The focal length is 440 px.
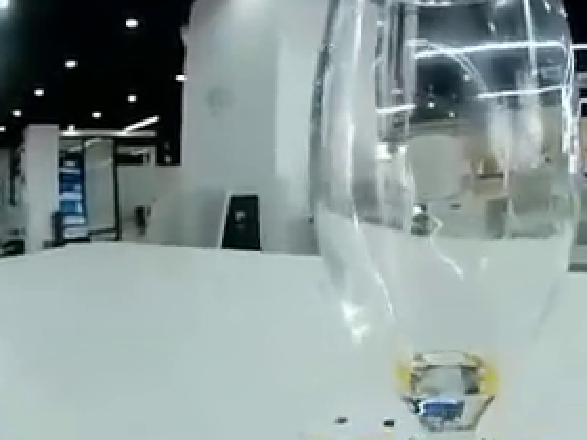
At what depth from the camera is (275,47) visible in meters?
2.550

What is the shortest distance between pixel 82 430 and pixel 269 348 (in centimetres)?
22.6

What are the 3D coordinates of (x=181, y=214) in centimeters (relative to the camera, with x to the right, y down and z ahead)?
(-59.6, -3.1, 229.6)

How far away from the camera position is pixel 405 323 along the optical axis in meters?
0.082

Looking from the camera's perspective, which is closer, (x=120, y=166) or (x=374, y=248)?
(x=374, y=248)

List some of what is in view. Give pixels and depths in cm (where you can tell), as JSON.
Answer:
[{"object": "counter", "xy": [72, 424], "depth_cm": 30.4}, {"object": "stemmed glass", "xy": [445, 193]}]

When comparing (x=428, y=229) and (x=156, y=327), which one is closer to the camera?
(x=428, y=229)

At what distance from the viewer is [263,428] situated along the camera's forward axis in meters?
0.298

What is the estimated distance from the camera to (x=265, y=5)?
262.5 centimetres

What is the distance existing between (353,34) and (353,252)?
0.044m

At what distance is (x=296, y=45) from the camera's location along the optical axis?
2.633 m

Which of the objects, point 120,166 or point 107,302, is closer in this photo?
point 107,302

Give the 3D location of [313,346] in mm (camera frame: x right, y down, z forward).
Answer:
(18, 135, 464)

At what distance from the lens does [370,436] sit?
0.896 ft

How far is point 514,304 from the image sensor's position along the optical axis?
0.077 m

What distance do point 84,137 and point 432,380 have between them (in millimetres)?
6124

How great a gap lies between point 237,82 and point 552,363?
2694 mm

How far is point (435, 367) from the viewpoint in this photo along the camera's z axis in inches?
3.19
